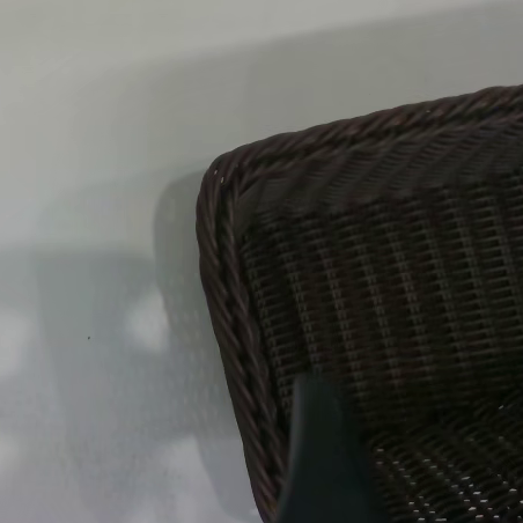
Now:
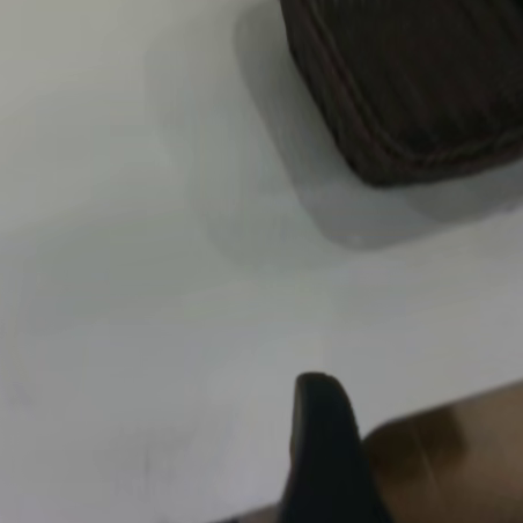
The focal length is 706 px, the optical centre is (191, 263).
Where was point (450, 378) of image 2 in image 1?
out of view
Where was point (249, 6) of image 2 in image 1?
[181, 169]
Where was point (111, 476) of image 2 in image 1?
out of view
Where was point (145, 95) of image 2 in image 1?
[28, 282]
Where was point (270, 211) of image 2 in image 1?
[159, 463]
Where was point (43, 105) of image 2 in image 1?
out of view
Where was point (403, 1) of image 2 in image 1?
[368, 211]
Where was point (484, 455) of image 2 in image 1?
out of view
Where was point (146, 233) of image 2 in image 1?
[3, 479]
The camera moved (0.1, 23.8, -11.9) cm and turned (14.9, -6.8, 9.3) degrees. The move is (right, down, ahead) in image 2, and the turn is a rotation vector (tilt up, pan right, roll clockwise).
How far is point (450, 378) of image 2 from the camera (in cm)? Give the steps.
Match in image 1: out of view, so can't triangulate
Depth ~ 42.5 cm
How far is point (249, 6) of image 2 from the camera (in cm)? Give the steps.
Match in image 1: (181, 169)
Lens distortion: small
With the camera's turn undone = (181, 169) rotated by (-14.9, 6.8, -9.3) degrees = (265, 349)
Parallax in y = 349 - 6 = 343 px
Pixels from centre = 349 - 263 = 86 px
Depth = (focal length * move down - pixels from centre * move ahead) / parallax = (706 * 23.8 - 86 * (-11.9)) / 343 = (16802.8 - (-1023.4)) / 343 = 17826.2 / 343 = 52.0 cm
